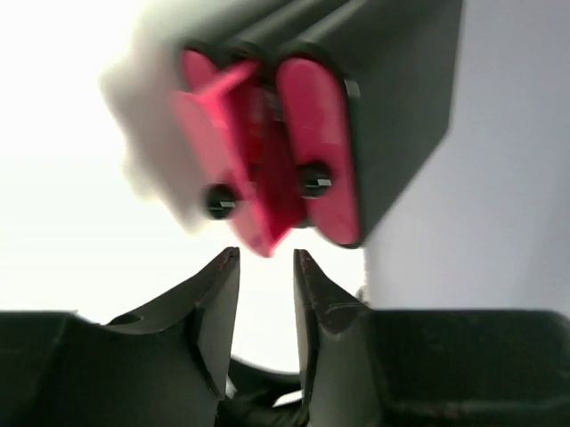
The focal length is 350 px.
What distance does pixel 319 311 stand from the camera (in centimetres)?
8.1

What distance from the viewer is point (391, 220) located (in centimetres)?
75.1

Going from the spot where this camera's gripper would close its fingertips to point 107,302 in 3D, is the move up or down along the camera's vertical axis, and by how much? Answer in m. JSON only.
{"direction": "down", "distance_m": 0.068}

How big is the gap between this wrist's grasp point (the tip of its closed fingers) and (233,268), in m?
0.02

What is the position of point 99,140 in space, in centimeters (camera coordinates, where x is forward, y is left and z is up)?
(29.1, 15.0, 6.4)

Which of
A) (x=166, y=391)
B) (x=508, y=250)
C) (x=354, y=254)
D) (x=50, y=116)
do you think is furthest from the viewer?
(x=354, y=254)

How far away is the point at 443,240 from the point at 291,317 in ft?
1.10

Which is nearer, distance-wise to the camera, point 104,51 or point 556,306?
point 104,51

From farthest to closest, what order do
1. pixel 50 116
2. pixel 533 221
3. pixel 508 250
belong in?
pixel 508 250
pixel 533 221
pixel 50 116

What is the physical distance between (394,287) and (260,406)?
2.003ft

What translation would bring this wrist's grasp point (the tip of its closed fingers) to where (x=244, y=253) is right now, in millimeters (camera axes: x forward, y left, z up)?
(335, 41, -33)

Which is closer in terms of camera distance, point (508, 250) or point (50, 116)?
point (50, 116)

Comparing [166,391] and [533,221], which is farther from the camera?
[533,221]

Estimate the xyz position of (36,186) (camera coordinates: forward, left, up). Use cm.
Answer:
(26.6, 18.6, 2.3)

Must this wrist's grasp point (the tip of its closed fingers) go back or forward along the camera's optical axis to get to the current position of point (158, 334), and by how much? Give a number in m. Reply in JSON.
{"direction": "back", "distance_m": 0.092}

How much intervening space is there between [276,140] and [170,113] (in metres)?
0.11

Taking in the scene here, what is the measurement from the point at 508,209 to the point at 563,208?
7.0 cm

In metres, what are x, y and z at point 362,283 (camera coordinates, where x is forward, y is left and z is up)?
(0.890, -0.215, -0.169)

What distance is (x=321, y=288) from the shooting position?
0.10 metres

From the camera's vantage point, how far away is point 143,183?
0.34 m

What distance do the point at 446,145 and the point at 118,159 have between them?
1.630 ft

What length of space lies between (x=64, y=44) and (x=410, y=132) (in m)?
0.28

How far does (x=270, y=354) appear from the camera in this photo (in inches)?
24.92

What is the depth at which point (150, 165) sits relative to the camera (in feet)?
1.09

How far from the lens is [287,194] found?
0.35 m

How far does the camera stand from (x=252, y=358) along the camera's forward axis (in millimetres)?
590

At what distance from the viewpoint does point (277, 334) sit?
629mm
